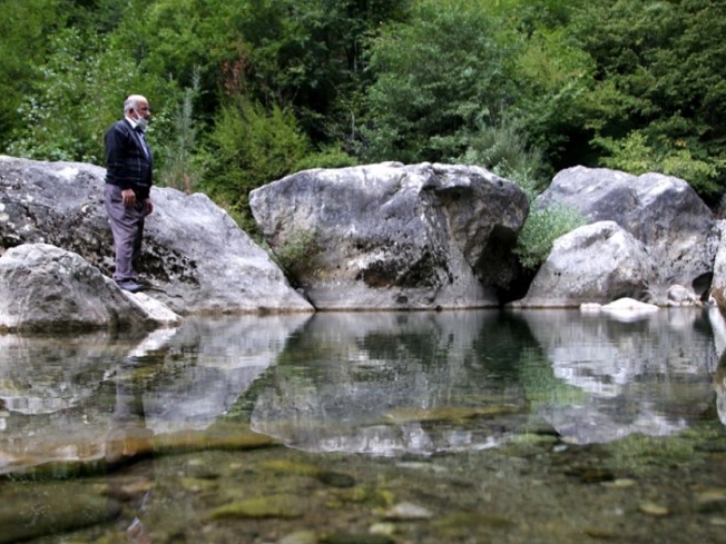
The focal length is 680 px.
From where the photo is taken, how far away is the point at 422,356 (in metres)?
4.27

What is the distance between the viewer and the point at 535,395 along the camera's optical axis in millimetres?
2700

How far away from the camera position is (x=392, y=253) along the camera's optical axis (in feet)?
38.1

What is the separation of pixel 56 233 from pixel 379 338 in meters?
5.41

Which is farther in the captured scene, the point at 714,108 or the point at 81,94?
the point at 714,108

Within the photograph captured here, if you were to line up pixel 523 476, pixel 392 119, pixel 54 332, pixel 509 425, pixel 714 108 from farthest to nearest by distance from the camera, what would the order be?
1. pixel 714 108
2. pixel 392 119
3. pixel 54 332
4. pixel 509 425
5. pixel 523 476

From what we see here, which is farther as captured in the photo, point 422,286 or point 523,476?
point 422,286

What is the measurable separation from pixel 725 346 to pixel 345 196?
7731 mm

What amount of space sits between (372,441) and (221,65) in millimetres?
20081

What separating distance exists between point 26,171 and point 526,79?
15.1 metres

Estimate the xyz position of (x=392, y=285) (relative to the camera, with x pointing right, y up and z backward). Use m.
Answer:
(0.49, -0.23, -11.74)

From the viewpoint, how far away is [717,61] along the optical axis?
2123cm

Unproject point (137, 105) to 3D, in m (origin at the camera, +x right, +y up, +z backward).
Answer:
(-2.50, 1.85, -7.45)

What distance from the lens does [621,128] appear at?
22293 mm

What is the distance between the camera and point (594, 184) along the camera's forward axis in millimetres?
16107

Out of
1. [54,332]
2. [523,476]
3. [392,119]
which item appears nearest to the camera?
[523,476]

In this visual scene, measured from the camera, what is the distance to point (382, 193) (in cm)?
1176

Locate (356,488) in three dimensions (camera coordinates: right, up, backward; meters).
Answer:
(-0.01, -0.47, -1.49)

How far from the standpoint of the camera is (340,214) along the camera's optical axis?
462 inches

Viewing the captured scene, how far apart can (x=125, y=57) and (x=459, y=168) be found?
11.8 metres

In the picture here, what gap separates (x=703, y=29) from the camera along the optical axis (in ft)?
69.6

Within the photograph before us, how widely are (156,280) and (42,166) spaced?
88.6 inches

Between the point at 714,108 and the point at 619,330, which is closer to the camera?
the point at 619,330
